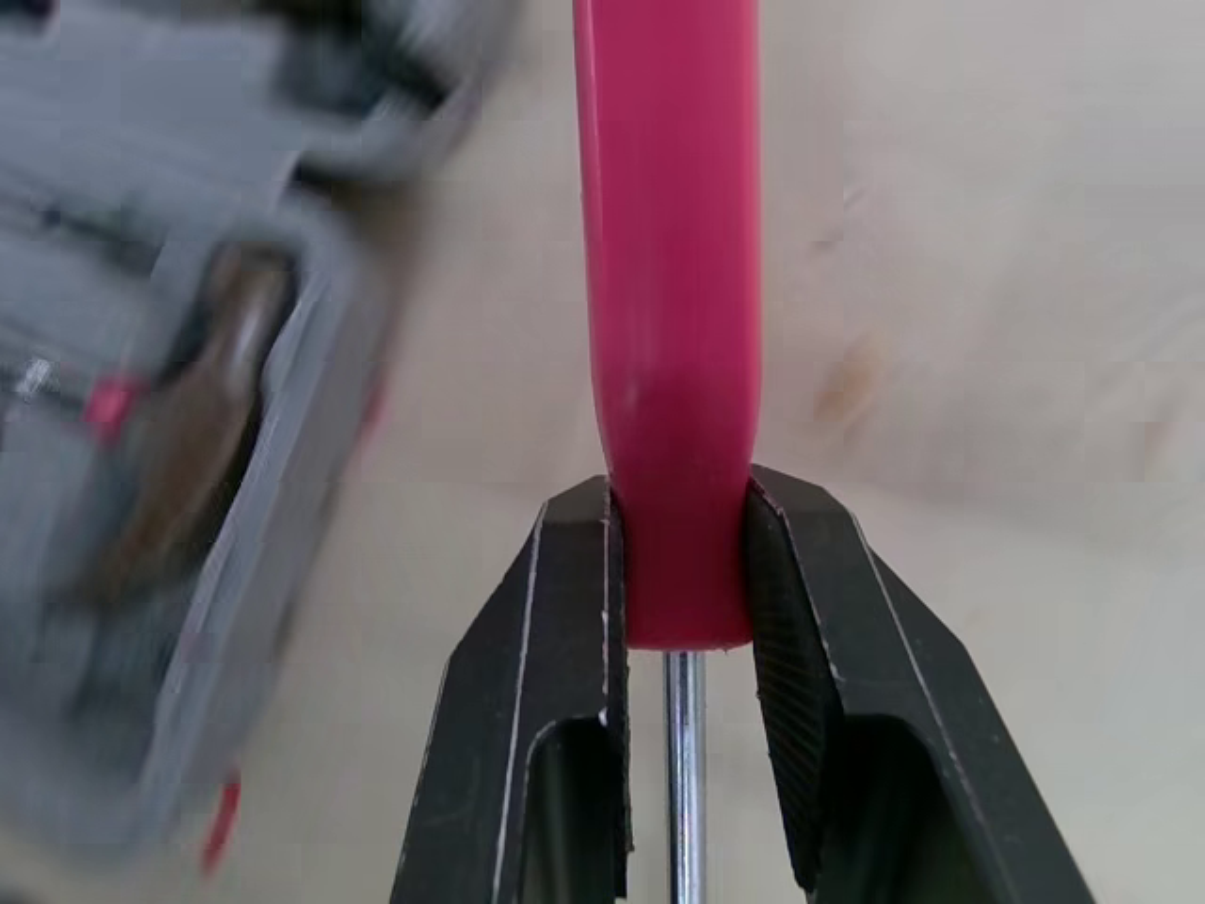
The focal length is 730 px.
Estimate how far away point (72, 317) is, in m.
0.130
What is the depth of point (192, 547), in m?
0.129
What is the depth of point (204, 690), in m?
0.122
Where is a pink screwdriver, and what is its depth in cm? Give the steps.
Pixel: (669, 283)
Endpoints: (605, 452), (752, 449)
Size in the image = sqrt((752 - 605)^2 + (452 - 449)^2) = 147 px
Physical size: about 1.7 cm
Depth = focal length * physical size / size in the image = 730 * 1.7 / 147 = 8.4 cm
